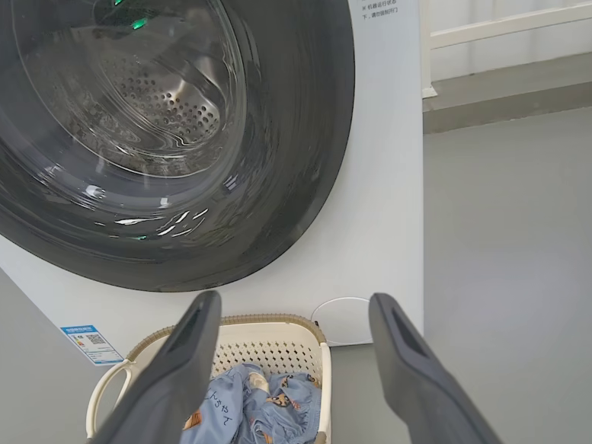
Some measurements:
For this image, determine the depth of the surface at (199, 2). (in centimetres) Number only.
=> 32.5
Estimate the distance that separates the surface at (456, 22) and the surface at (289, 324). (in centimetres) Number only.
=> 105.0
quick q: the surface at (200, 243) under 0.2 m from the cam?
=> no
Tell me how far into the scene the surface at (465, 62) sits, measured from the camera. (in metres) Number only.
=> 1.238
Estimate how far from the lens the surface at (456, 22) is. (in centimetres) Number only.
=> 111.4
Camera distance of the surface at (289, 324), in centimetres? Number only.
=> 49.0
